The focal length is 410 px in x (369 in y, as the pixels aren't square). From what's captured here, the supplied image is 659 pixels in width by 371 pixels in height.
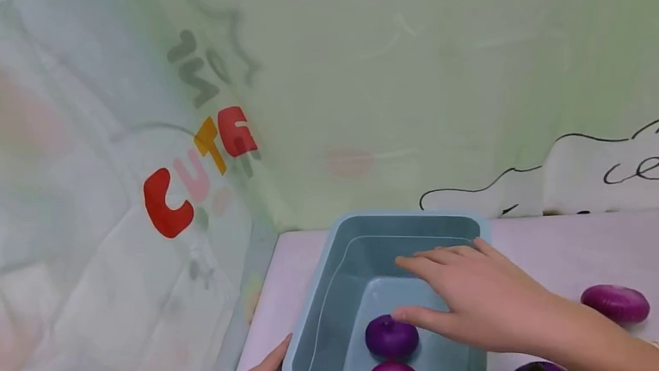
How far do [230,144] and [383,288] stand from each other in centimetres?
39.5

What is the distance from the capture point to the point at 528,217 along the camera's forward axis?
787 millimetres

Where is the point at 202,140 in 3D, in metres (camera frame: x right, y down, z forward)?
(-0.200, -0.077, 0.652)

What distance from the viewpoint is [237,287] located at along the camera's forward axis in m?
0.704

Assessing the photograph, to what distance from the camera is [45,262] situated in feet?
1.220

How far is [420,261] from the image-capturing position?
1.349ft

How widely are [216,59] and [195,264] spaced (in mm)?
339

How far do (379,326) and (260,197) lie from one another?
0.364m

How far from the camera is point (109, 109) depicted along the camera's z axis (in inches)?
19.63

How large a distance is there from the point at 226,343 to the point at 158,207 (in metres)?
0.302

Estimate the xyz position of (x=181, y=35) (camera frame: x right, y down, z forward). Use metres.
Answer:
(-0.214, -0.236, 0.616)

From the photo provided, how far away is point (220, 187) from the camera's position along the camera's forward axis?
0.681 metres

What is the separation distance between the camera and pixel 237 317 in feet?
2.325

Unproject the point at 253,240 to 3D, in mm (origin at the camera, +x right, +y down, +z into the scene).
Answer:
(-148, 118, 779)

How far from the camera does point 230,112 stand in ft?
2.315

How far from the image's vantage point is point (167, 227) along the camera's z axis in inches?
21.98

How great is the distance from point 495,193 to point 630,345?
0.490m
